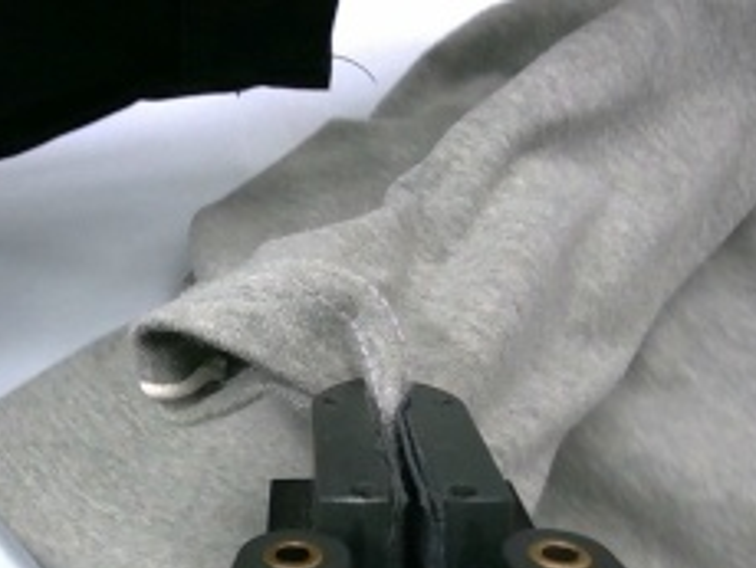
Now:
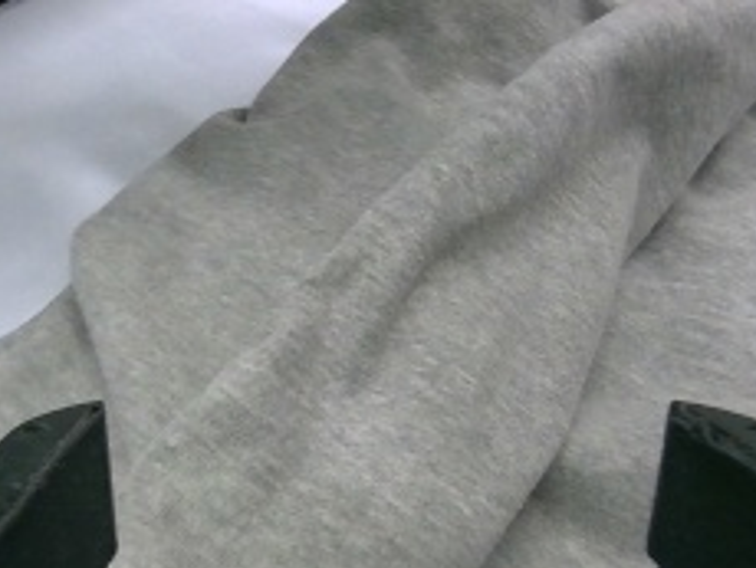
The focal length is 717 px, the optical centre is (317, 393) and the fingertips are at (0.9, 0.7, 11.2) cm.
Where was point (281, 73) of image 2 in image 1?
[398, 88]
